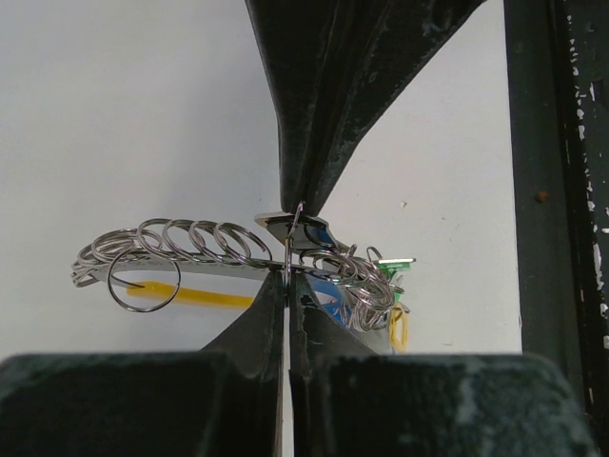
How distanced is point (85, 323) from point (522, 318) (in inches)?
12.26

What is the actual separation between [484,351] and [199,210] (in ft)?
0.740

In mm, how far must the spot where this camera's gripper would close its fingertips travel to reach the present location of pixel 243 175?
194

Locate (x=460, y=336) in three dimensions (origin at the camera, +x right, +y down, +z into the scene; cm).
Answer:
(9.3, 6.4, 24.6)

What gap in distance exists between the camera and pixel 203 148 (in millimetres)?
349

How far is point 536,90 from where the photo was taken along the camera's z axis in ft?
0.999

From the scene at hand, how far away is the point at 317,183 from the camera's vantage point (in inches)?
4.59

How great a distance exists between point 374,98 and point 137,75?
383 millimetres

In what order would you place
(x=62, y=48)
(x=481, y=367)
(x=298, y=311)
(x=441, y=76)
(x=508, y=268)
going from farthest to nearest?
(x=62, y=48)
(x=441, y=76)
(x=508, y=268)
(x=298, y=311)
(x=481, y=367)

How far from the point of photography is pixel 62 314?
1.061 ft

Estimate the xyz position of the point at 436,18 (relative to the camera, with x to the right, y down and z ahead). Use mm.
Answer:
(24, -38, 75)

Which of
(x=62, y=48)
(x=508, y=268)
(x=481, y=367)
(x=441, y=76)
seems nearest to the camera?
(x=481, y=367)

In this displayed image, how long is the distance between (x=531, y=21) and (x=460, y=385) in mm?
379

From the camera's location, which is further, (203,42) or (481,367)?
(203,42)

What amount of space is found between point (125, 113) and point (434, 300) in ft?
1.066

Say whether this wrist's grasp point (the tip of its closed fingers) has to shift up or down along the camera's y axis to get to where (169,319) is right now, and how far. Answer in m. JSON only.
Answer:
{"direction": "down", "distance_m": 0.048}

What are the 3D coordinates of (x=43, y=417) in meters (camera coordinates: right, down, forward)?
(-0.020, 0.014, 0.030)

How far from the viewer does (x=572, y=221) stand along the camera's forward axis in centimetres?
26.4

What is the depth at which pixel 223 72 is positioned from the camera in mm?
375

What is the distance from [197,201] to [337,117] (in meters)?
0.252

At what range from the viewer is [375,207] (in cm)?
28.9

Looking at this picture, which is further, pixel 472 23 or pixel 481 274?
pixel 472 23

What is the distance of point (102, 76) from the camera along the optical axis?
417 millimetres

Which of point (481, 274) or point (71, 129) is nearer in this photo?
point (481, 274)

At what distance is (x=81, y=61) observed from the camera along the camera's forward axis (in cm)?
43.6

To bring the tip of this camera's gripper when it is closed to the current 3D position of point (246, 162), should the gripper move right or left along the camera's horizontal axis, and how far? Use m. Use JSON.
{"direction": "left", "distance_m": 0.041}

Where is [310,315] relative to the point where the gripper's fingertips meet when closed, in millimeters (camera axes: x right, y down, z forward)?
(8, 3, -50)
